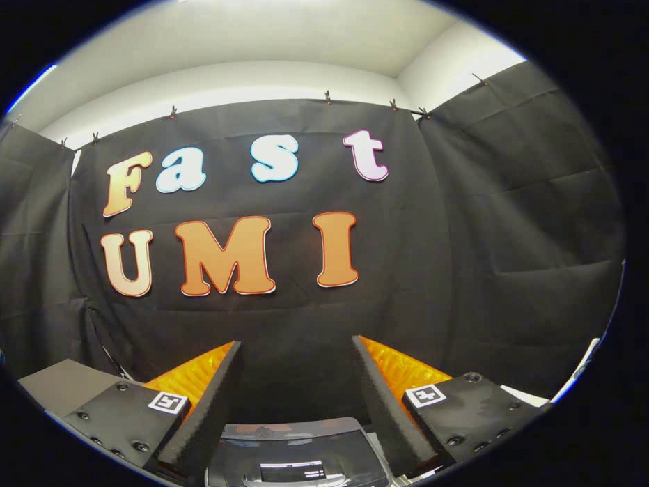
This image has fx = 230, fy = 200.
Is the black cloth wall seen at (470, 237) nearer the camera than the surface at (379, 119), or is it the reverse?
The black cloth wall seen at (470, 237).
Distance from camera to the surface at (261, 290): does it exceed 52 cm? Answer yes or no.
Yes.
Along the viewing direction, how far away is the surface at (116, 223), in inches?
28.6 in.
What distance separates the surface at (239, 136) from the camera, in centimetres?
88.1 cm.
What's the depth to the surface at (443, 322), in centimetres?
90.5 cm.
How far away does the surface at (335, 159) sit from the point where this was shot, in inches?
36.6 in.
